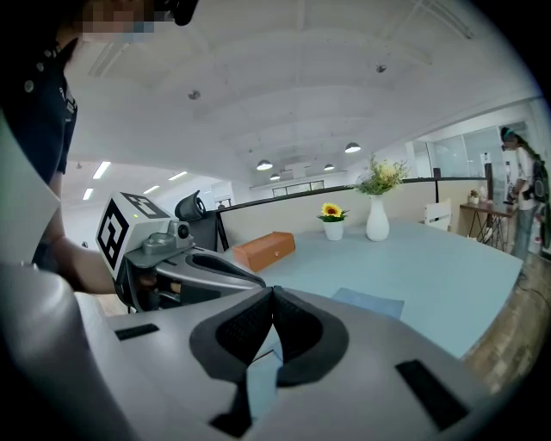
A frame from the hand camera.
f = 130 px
> Please report the distance between the lens and the notebook @ 369,302.
About 8.1 inches.
> What is the depth value of pixel 232,139?
About 142.1 inches.
> Estimate the real-world distance between the notebook @ 369,302 and pixel 222,139.
About 186.0 inches.
> Can you tell how far pixel 320,273 is from the camera?
About 14.6 inches.
> I need to know: is pixel 202,189 nearer the camera than pixel 374,196 is? Answer yes or no.
No.
> the depth at pixel 270,220?
About 32.5 inches.
> What's the z-distance of pixel 307,229 from the camera?
About 31.8 inches.
> What distance separates pixel 270,220 from pixel 202,189?
About 192.0 inches.
